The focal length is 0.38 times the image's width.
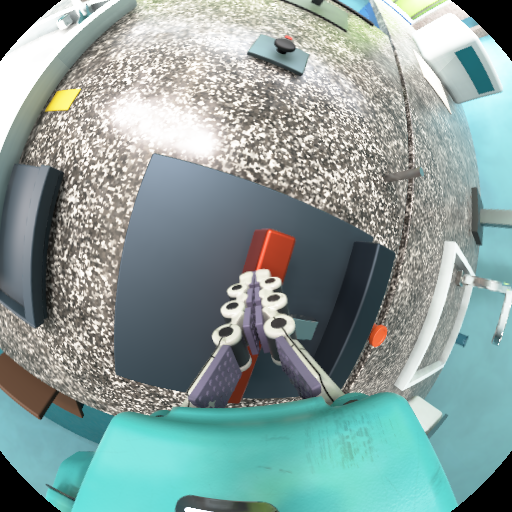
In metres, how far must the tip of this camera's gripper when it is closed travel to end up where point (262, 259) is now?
0.031

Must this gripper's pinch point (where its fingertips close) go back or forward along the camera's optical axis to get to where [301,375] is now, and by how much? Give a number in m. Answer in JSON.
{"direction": "back", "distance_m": 0.090}

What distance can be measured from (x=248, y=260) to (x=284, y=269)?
0.042 meters

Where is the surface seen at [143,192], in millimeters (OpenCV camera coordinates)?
(-118, -67, 173)

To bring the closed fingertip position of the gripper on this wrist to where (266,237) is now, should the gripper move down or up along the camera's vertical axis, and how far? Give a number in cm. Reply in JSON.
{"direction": "up", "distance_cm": 4.4}

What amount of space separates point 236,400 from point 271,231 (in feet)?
0.622

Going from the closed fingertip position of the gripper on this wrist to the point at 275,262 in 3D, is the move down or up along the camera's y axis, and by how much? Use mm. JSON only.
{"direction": "up", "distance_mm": 22}

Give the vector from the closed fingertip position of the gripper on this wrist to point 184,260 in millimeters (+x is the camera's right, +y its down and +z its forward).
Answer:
(-76, -23, 47)

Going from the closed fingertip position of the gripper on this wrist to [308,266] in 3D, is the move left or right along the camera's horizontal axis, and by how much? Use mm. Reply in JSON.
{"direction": "right", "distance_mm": 64}

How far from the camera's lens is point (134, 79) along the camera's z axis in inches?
6.27

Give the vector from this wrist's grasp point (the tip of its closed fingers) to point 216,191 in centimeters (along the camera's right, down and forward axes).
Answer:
(-4.2, -9.6, 4.7)

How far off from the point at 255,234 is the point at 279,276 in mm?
52

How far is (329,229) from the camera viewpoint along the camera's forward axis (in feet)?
0.770

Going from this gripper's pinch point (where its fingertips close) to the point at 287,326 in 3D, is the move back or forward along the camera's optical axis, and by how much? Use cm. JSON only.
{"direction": "back", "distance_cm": 6.4}

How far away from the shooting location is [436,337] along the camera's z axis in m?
0.490

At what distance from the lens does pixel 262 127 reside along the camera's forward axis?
221 millimetres

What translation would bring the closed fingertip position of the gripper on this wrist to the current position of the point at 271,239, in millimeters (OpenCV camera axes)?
(12, -42, 18)

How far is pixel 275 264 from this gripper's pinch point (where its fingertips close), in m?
0.034

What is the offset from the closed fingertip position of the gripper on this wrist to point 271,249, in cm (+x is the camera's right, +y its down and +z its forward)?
(1.2, -3.3, 1.9)

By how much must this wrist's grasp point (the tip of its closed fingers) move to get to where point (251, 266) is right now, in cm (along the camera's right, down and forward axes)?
(-0.5, -1.8, 3.3)
